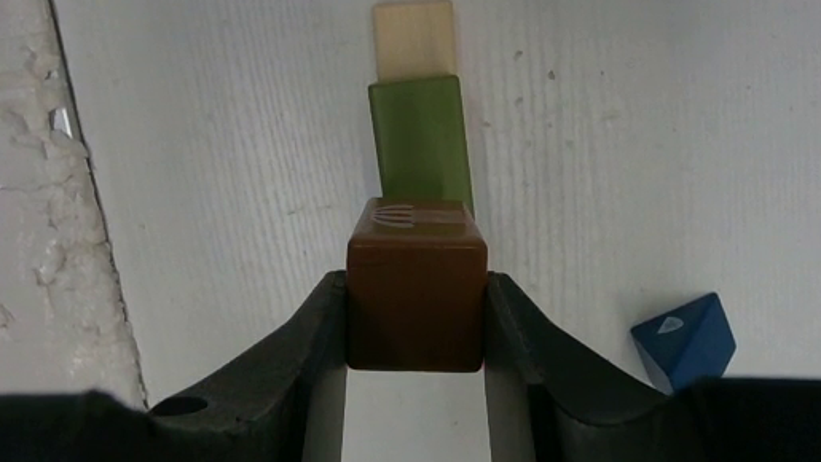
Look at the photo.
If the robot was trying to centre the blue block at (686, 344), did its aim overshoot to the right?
No.
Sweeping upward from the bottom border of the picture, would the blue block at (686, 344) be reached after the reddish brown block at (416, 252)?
No.
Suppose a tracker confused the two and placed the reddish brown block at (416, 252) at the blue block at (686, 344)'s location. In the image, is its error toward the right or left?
Right.
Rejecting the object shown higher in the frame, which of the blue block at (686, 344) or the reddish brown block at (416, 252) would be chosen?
The blue block.
